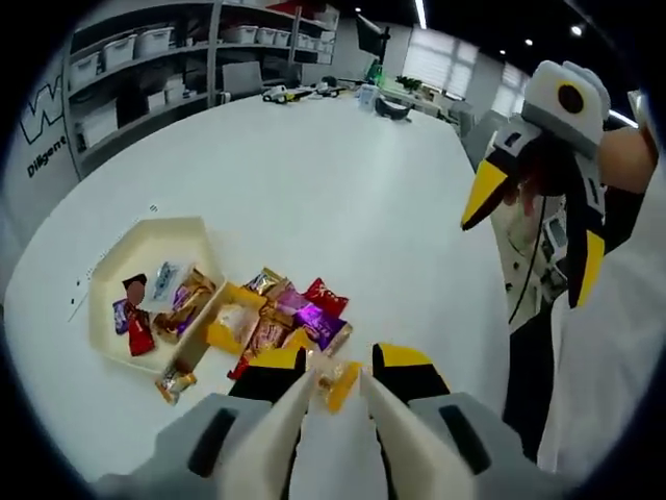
### depth of the surface at (445, 83)
Use cm. Answer in a sentence.
I'd estimate 346.8 centimetres.

### How far does the candy seen at (335, 381) lie from the point of view of this shot? Use cm. Tell me briefly.
Estimated at 16.9 centimetres.

### what is distance of the surface at (241, 149) to the camera
Use cm. Tell me briefly.
About 45.3 centimetres from the camera.

### Tell me the distance from the camera to the surface at (333, 228). Use cm. Tell me briefly.
About 30.8 centimetres.

### If you measured straight from the candy seen at (335, 381) to the surface at (445, 83) with a ruler, what would you get? Use cm. Tell me briefly.
Close to 565.1 centimetres.

